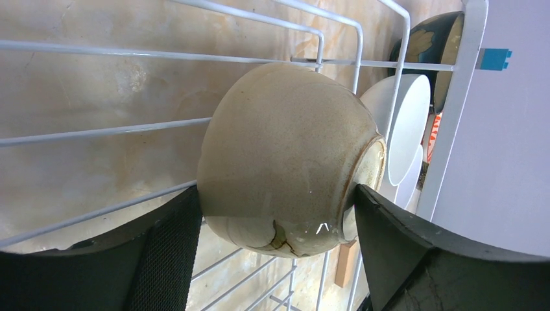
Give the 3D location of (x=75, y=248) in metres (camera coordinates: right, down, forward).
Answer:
(-0.050, 0.023, 0.068)

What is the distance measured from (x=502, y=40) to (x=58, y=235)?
2.740ft

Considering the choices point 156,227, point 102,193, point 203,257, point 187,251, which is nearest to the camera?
point 156,227

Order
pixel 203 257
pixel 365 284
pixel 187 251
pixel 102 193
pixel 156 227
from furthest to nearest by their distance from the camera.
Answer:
pixel 365 284 > pixel 203 257 > pixel 102 193 > pixel 187 251 > pixel 156 227

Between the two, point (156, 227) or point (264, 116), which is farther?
point (264, 116)

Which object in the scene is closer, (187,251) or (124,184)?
(187,251)

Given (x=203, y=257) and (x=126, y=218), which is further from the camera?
(x=203, y=257)

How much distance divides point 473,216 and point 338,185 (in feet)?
2.868

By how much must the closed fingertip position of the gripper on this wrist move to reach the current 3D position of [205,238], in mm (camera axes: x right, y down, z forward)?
(-52, 38, 46)

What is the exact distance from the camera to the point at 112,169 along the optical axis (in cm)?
13.5

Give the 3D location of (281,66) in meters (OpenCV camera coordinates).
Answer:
(0.001, -0.045, 0.141)

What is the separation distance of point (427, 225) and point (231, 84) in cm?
13.5

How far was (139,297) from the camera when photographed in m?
0.075

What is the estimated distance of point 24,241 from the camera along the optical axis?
11.6 centimetres

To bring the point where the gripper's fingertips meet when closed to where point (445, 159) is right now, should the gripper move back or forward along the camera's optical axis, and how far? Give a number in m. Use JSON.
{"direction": "forward", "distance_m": 0.030}

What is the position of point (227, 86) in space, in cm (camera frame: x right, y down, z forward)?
(-3.2, -4.3, 17.5)

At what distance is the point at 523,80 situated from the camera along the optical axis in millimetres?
624

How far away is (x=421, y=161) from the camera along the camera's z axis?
0.438m

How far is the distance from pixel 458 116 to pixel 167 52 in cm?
17.1

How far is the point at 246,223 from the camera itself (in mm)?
121

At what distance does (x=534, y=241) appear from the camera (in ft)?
2.346

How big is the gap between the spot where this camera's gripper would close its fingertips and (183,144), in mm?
63

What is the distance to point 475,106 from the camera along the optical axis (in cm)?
69.9

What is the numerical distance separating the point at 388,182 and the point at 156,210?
245 mm

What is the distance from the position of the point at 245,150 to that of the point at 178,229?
1.57 inches

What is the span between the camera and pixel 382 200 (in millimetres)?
117

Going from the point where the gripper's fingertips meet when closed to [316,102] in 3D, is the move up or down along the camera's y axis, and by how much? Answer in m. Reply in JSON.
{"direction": "up", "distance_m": 0.043}
